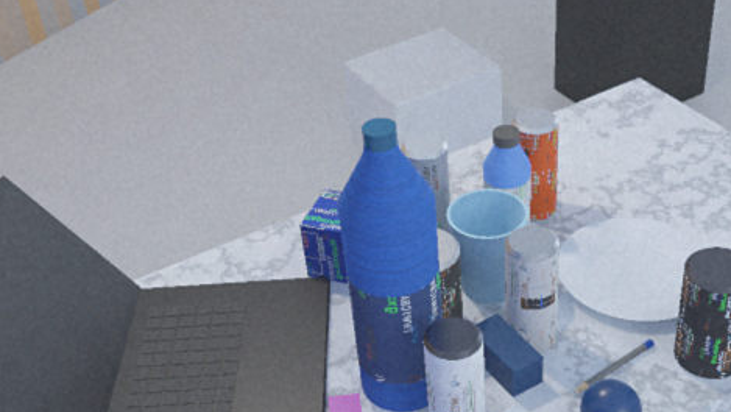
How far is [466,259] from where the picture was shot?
3.580 feet

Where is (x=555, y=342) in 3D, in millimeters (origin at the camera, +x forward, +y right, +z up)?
(1074, 200, -143)

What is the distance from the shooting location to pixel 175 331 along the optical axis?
1.120m

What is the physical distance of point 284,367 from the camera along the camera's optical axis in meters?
1.063

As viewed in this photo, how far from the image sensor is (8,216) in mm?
1061

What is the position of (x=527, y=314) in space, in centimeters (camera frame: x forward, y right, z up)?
(102.7, 16.3, -10.9)

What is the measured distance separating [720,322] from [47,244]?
69.3cm

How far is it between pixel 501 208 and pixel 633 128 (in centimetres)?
34.4

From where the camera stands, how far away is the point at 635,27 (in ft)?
8.220

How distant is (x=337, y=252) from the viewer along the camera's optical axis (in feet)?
3.771

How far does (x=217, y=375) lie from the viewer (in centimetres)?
106.2

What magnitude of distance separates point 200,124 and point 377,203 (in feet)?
6.836

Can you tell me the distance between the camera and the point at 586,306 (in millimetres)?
1113
